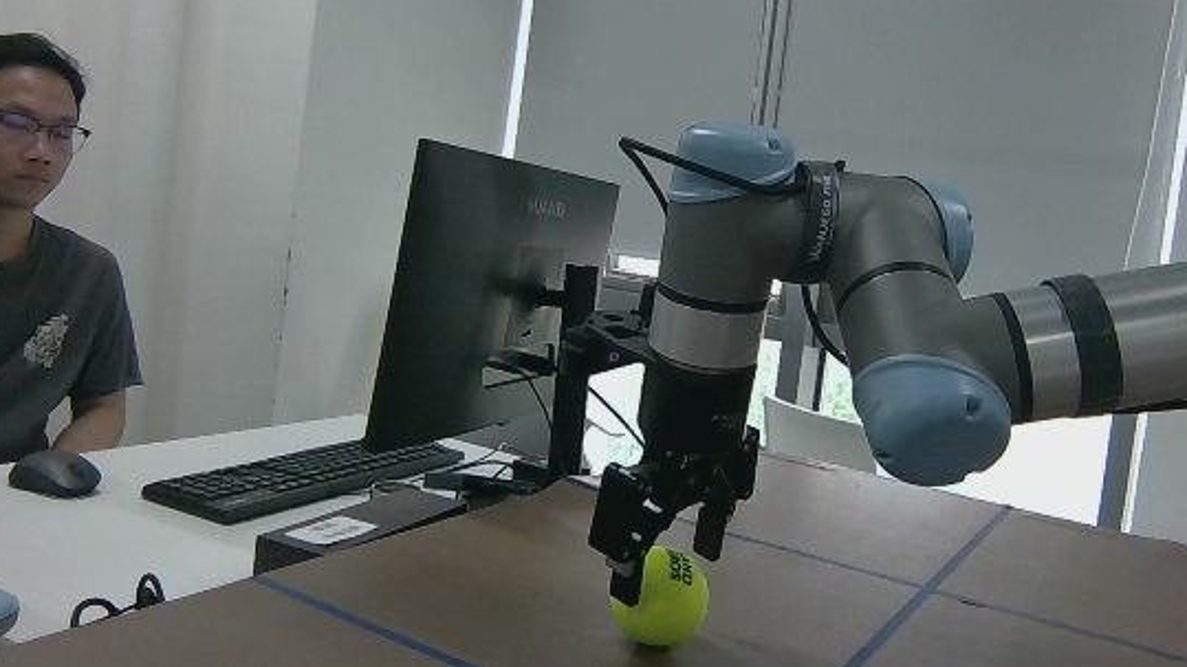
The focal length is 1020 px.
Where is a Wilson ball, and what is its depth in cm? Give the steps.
Location: (672, 604)
Edge pixels: (636, 639), (694, 564)
Size in the image = √((694 − 636)² + (639 − 564)²) = 95 px
Real size ≈ 6.3 cm
Depth = focal length × real size / size in the image = 1020 × 6.3 / 95 = 67.6 cm
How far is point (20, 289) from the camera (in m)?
1.597
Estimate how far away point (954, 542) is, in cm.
106.0
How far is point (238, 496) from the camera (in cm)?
118.2
